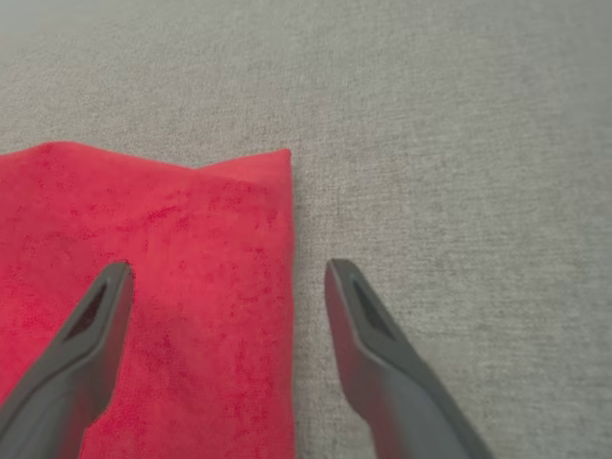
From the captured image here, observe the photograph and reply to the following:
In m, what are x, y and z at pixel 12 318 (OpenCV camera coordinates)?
(-0.091, 0.028, 0.134)

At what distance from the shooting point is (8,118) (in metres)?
0.263

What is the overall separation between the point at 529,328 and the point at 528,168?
0.048 meters

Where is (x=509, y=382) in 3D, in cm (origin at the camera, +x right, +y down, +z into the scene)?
(4.7, 3.6, 12.0)

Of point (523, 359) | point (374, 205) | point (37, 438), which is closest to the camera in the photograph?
point (37, 438)

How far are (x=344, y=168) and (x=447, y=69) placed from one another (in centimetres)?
5.4

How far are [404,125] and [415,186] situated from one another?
2.7 cm

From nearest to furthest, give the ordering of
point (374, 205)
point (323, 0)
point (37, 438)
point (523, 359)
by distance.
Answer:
point (37, 438)
point (523, 359)
point (374, 205)
point (323, 0)

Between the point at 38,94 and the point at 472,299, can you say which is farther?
the point at 38,94

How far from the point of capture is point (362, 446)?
120mm

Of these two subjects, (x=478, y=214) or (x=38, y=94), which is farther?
(x=38, y=94)

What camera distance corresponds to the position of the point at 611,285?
12.7cm

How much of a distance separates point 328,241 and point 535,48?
10.0 centimetres

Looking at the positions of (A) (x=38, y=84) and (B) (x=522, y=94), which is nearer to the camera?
(B) (x=522, y=94)

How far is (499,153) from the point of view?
154mm

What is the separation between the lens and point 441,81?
0.178 meters

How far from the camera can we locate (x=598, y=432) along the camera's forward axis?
0.366ft

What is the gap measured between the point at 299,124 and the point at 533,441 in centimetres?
12.4

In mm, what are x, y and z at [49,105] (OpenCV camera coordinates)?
(-149, -73, 257)

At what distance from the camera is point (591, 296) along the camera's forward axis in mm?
126

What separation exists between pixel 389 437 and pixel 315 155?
114mm

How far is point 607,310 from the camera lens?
124mm

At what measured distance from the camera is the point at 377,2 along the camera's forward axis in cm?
22.6
